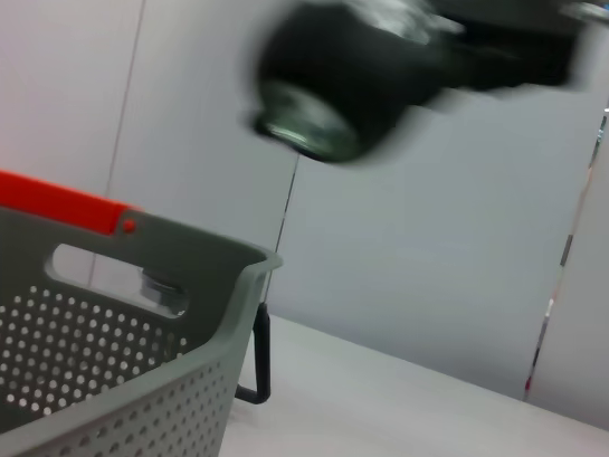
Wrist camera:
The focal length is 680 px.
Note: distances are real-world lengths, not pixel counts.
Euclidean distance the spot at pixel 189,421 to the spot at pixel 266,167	0.606 meters
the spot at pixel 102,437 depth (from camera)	0.265 meters
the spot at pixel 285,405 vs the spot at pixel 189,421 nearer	The spot at pixel 189,421
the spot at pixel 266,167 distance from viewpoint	0.921 meters
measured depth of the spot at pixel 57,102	0.558 meters
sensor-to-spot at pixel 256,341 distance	0.610 meters
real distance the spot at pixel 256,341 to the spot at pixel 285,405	0.108 meters
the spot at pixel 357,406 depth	0.723 meters
